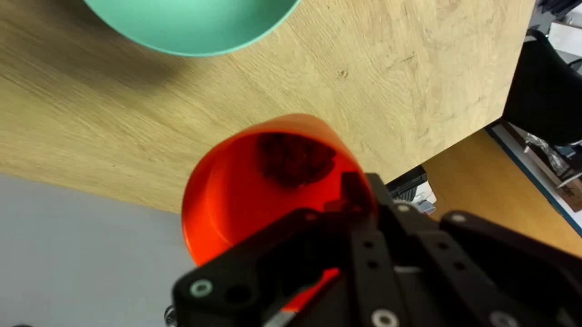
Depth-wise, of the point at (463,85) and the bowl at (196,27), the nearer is the bowl at (196,27).
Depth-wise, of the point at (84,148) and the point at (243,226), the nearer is the point at (243,226).
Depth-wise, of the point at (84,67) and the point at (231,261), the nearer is the point at (231,261).
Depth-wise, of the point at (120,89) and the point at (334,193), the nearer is the point at (334,193).
